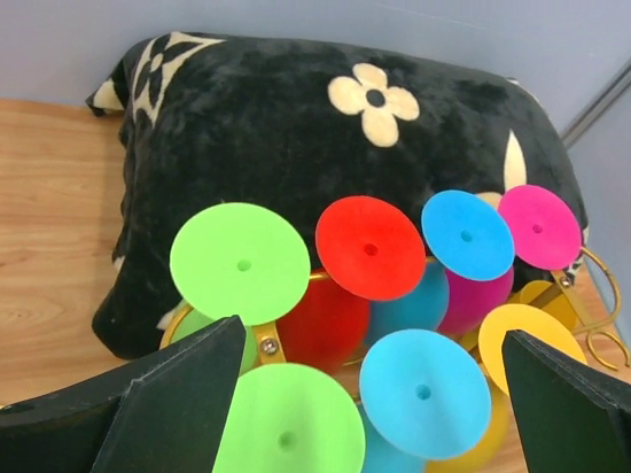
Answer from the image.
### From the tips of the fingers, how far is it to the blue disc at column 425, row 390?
4.4 inches, roughly.

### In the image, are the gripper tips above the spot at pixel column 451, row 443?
Yes.

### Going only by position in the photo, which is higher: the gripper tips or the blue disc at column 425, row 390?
In the photo, the gripper tips appear higher than the blue disc at column 425, row 390.

